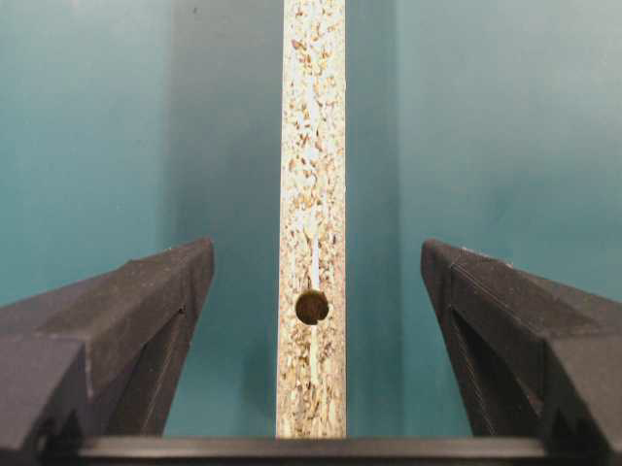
- Hey, which is nearer the camera, the board at pixel (313, 146) or the spot at (216, 38)?
- The board at pixel (313, 146)
- camera to the spot at (239, 176) distance pls
A rough figure will do.
- About 200 millimeters
- Estimate the distance from the camera to the spot at (443, 420). A rough figure will do.
- About 188 millimeters
- Is the camera closer to the spot at (300, 124) than to the spot at (237, 430)? Return a boolean.
- True
- What is the depth value of the spot at (443, 130)? A rough figure will do.
- About 203 millimeters
- How far does the spot at (479, 189) lie from the point of view of this shot? A rough figure will do.
- About 200 millimeters
